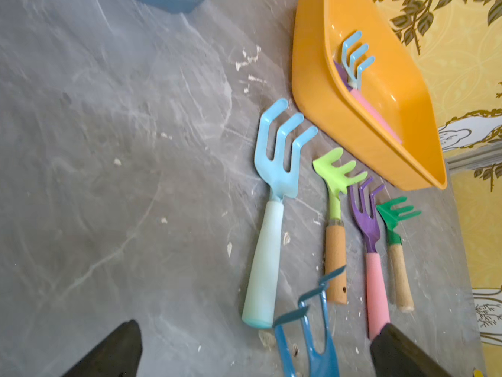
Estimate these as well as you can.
In this image, the pink handle at pixel (378, 308) sits on the gripper's right.
Straight-line range from the fingertips to the pale handle at pixel (403, 294): 34.0 cm.
Ignoring sideways offset, the pink handle at pixel (378, 308) is ahead of the fingertips along the gripper's axis by 15.4 cm.
